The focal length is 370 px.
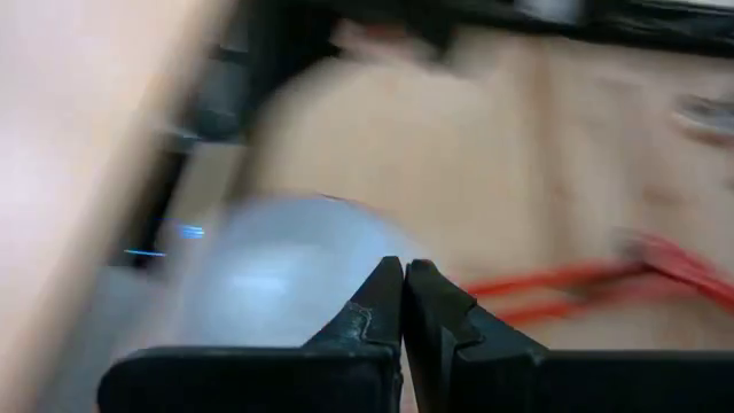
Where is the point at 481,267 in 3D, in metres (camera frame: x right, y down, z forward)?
(0.092, 0.048, 0.309)

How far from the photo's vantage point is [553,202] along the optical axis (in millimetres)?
340

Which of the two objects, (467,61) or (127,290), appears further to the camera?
(467,61)

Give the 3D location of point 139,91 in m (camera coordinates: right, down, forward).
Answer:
(-0.242, -0.125, 0.386)

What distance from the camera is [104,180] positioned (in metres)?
0.339

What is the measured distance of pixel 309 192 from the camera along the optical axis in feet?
1.084

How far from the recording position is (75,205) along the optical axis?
1.071 ft

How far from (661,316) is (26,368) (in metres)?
0.490

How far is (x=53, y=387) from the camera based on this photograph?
0.867 feet

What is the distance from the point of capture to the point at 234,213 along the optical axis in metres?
0.315

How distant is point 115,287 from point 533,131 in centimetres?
40.4

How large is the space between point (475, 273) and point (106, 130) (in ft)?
1.234

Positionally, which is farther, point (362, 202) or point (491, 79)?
point (491, 79)

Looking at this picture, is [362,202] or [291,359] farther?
[362,202]

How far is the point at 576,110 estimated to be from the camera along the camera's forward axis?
390 mm

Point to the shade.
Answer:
(275,275)

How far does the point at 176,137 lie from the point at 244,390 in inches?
14.95

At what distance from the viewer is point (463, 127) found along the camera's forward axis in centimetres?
37.2
